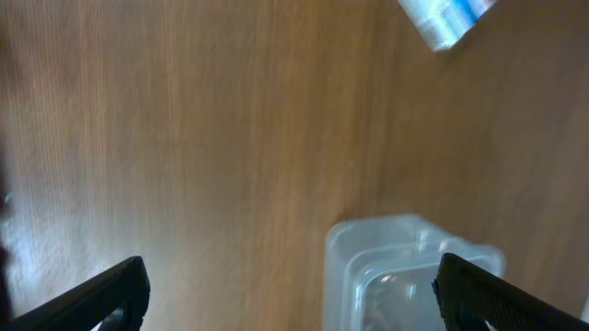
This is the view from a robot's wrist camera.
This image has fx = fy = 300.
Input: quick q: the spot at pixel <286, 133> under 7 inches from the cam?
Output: nope
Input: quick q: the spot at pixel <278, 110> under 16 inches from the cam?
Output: yep
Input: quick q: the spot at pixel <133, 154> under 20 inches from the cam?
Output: yep
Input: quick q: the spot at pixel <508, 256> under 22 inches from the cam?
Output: yep
